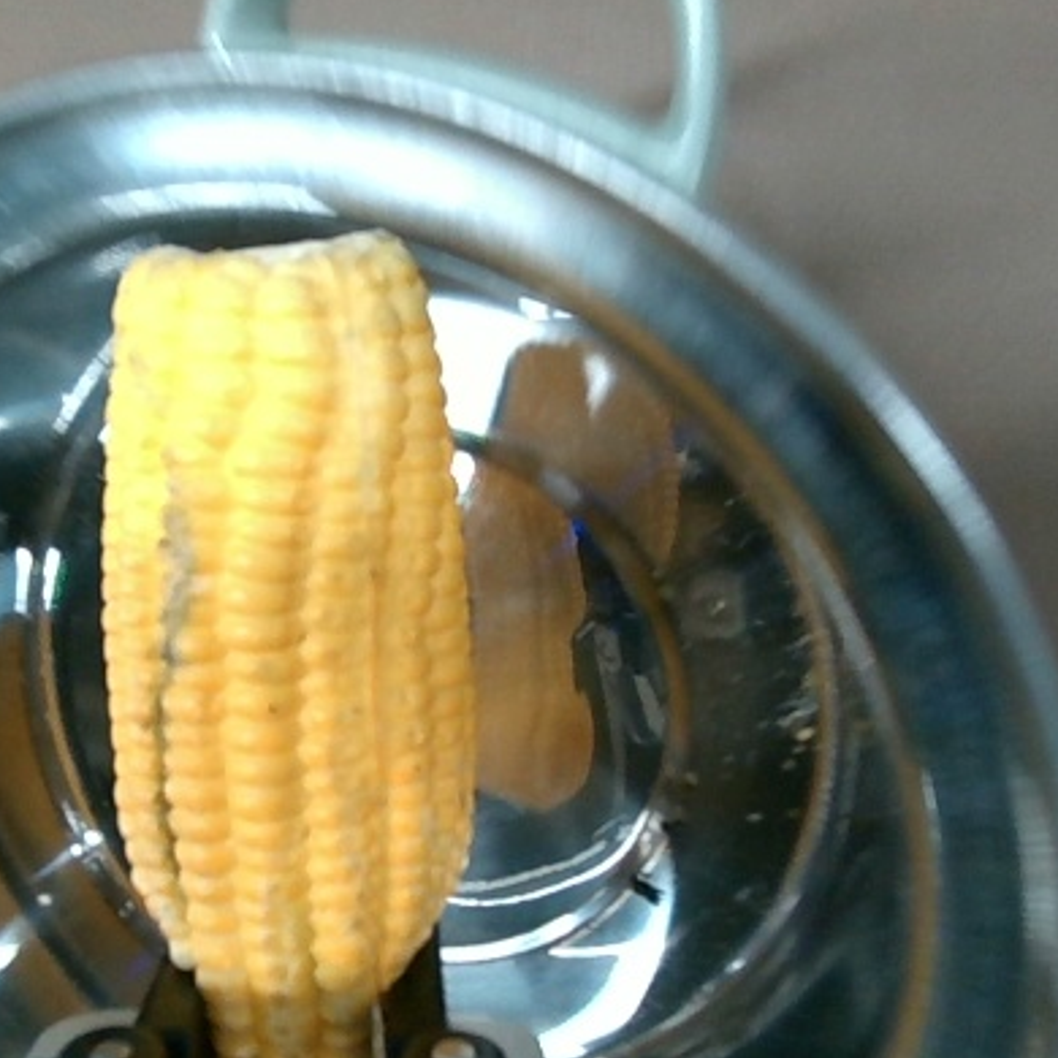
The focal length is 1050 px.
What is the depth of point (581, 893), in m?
0.235
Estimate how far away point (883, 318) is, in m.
0.230
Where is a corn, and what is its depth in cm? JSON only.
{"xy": [291, 701], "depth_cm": 12.8}
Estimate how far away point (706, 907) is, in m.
0.216
